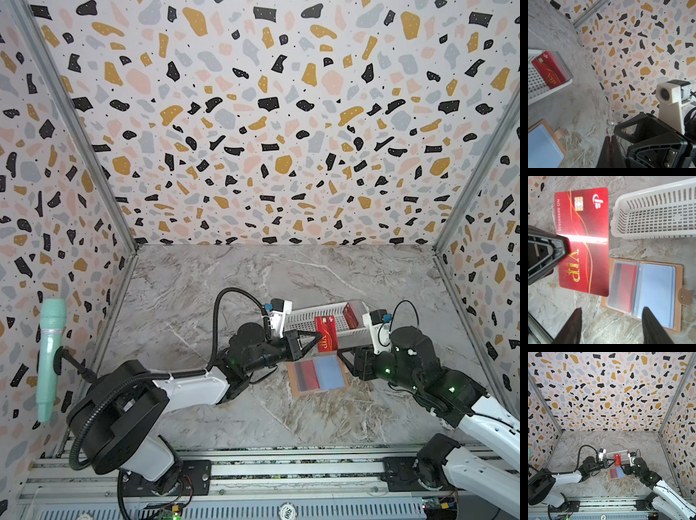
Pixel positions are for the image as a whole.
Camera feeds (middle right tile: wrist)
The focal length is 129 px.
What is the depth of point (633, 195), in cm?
30.4
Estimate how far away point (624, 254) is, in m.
0.305
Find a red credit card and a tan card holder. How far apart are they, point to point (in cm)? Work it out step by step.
Red credit card: at (587, 222), depth ≈ 11.1 cm
Tan card holder: at (655, 286), depth ≈ 24.1 cm
Offset in the image plane ≈ 13.8 cm
Depth offset = 24.1 - 11.1 = 13.0 cm
Straight-line distance = √(offset in the image plane² + depth offset²) = √(13.8² + 13.0²) = 19.0 cm
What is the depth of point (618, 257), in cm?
31.1
